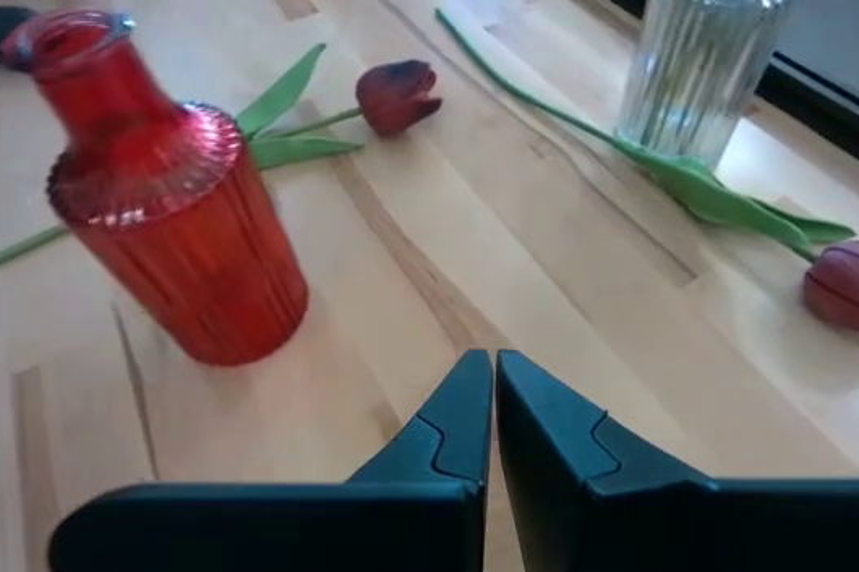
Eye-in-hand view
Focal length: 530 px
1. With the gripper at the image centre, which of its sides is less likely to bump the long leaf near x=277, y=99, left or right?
right
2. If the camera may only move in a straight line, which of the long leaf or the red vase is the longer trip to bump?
the long leaf
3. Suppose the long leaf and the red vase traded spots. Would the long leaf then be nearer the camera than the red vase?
yes
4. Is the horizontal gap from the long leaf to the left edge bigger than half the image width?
no
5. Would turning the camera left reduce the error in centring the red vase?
yes
